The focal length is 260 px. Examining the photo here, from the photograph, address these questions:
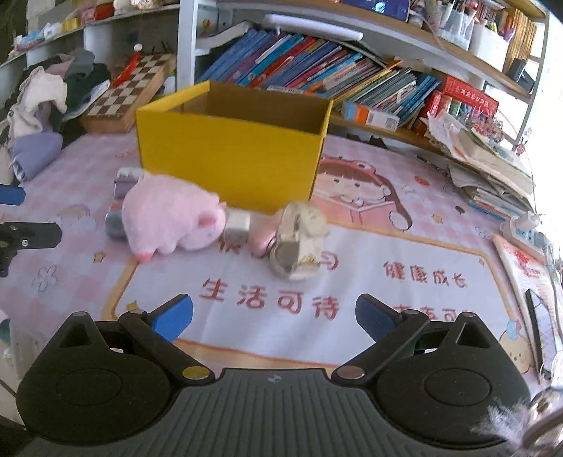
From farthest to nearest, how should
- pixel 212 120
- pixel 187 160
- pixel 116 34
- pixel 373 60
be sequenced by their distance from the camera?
pixel 116 34, pixel 373 60, pixel 187 160, pixel 212 120

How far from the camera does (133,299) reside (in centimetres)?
22.4

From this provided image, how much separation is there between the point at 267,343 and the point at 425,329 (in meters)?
0.17

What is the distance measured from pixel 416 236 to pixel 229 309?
0.29 m

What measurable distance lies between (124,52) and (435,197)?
112.6 centimetres

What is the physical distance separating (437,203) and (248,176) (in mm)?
373

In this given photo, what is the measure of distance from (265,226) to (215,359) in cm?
15.1

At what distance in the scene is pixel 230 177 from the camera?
0.31m

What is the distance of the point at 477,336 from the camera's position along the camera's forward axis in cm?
6.2

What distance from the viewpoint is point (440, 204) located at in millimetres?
437

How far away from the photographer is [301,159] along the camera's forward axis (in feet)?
0.91

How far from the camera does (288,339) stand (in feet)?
0.72

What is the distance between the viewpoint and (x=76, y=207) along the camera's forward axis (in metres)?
0.30

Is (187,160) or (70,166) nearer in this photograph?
(187,160)

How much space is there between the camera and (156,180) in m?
0.24

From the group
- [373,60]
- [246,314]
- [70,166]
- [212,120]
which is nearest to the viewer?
[246,314]

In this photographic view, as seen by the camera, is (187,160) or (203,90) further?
(203,90)

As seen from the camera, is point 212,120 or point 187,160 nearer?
point 212,120

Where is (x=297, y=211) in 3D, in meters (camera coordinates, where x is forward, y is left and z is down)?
(0.225, -0.021, -0.020)

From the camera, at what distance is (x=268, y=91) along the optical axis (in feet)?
1.39

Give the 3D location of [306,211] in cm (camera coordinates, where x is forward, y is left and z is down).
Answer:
(21.8, -2.8, -1.9)

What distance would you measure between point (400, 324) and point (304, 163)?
0.23m

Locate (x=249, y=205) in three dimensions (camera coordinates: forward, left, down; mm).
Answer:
(337, 30, -37)
